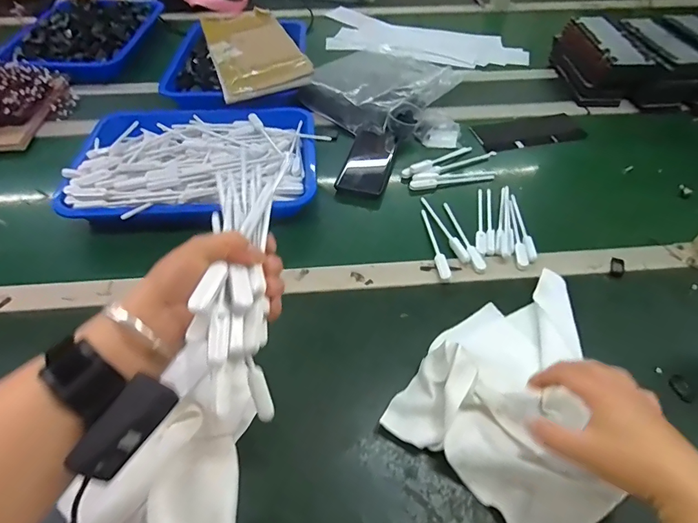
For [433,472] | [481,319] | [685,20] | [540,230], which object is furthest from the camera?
[685,20]

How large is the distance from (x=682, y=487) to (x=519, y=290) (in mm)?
282

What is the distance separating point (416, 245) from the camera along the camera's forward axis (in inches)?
23.41

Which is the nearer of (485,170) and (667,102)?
(485,170)

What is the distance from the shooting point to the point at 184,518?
0.351 meters

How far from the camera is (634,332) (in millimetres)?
491

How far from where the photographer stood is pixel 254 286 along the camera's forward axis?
31.8 cm

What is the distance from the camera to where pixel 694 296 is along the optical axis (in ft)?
1.733

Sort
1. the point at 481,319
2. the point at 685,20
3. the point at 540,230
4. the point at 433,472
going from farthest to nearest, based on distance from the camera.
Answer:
1. the point at 685,20
2. the point at 540,230
3. the point at 481,319
4. the point at 433,472

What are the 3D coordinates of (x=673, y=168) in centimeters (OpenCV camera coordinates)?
(54.3, -15.5, 69.7)

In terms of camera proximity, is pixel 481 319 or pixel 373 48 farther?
pixel 373 48

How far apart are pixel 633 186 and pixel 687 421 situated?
16.08 inches

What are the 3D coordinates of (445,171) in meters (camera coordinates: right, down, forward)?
(0.160, -0.149, 0.690)

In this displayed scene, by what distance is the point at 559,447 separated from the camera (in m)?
0.330

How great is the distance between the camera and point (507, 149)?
0.749 meters

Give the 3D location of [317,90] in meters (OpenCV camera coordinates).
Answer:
(-0.060, -0.325, 0.793)

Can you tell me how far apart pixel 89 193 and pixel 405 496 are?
0.542m

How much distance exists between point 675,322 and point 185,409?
56.0 centimetres

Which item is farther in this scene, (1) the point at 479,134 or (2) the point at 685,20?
(2) the point at 685,20

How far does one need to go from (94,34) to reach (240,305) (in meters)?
0.901

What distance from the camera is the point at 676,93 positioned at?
0.821 m

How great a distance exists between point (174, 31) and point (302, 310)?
97.8 cm

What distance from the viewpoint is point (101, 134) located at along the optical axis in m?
0.684
